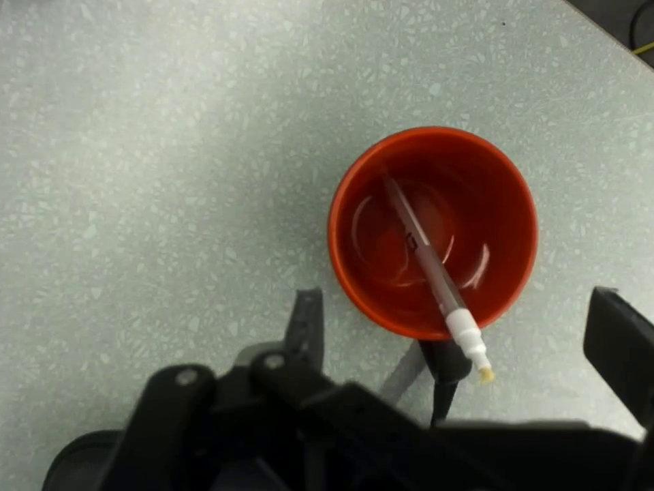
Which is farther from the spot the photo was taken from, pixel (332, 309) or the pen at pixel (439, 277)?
pixel (332, 309)
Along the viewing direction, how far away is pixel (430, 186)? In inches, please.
10.6
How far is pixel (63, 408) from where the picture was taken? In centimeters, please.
28.1
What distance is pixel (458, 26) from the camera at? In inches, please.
11.2
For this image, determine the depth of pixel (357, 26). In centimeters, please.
28.3
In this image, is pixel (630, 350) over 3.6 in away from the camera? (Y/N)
Y
